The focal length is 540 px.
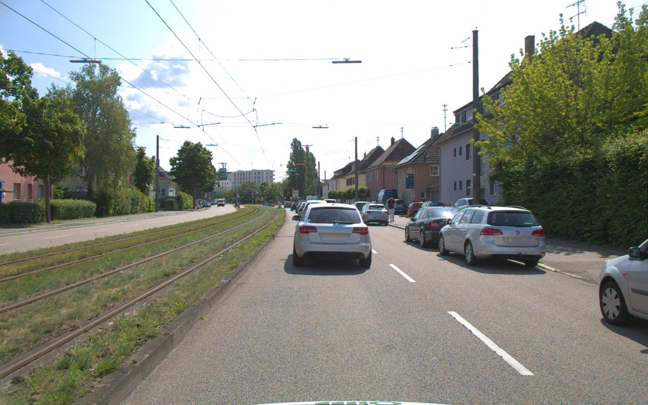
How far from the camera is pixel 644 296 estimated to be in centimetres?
651

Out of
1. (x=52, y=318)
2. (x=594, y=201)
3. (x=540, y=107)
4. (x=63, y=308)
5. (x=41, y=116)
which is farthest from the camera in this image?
(x=41, y=116)

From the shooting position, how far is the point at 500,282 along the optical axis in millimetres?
10719

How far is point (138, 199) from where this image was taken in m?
68.2

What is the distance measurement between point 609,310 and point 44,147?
1489 inches

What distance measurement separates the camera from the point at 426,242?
1903 cm

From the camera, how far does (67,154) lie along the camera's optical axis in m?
39.6

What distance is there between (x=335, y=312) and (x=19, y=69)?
2839 cm

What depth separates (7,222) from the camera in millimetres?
36619

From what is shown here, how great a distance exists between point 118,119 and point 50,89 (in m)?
7.15

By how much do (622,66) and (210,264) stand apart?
1944 centimetres

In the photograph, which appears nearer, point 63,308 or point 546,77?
point 63,308

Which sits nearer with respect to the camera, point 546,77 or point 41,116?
point 546,77

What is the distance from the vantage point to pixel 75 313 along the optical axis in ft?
21.7

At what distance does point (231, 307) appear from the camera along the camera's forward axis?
25.3 feet

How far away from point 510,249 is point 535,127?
37.2 ft

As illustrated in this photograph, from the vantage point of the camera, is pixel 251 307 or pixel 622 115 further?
pixel 622 115

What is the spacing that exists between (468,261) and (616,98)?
47.0 ft

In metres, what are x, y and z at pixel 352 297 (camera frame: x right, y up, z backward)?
(0.37, -1.50, -8.68)

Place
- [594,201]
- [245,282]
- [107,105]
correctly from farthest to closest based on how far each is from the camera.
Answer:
[107,105] > [594,201] > [245,282]

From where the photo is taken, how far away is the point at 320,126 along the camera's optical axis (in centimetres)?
5689

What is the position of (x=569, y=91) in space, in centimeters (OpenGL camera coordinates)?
(1109, 473, -2521)

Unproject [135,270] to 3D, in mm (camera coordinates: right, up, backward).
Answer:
(-3802, -1337, -10716)
